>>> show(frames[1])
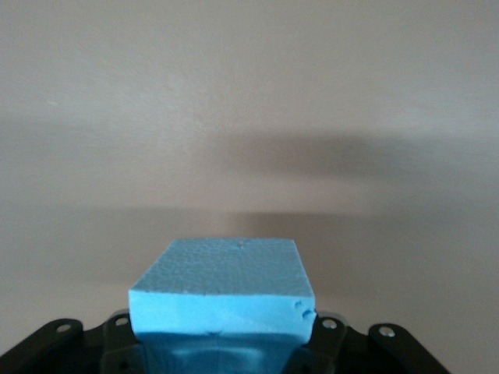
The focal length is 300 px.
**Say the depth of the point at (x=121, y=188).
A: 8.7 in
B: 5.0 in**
A

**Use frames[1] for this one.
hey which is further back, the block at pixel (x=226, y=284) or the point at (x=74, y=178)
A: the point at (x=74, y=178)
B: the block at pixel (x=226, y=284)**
A

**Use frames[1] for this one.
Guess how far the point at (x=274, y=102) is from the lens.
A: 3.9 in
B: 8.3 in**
B

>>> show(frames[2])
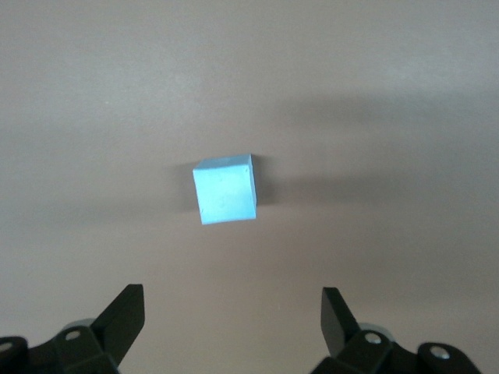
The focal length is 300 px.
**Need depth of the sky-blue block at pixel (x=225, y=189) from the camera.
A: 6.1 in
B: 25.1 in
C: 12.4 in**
C

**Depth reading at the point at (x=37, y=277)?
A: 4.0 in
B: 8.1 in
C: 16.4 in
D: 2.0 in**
C

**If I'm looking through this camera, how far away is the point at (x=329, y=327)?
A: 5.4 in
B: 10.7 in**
A

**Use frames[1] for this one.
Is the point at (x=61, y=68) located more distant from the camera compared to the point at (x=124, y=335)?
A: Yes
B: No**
A

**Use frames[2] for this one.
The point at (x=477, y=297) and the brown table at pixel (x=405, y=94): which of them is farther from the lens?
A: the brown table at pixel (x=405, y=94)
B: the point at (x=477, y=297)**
B

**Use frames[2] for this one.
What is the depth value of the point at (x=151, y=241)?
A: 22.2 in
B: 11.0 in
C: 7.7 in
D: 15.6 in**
D

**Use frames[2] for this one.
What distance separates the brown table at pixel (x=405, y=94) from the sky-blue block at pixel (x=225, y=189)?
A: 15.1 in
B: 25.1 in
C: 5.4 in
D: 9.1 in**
D

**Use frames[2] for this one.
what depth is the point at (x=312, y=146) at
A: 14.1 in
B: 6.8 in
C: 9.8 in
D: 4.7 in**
A

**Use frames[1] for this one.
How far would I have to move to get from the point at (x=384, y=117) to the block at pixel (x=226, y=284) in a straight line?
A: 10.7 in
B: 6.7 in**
B

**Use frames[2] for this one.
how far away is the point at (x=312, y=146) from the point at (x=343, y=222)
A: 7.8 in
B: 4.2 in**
B

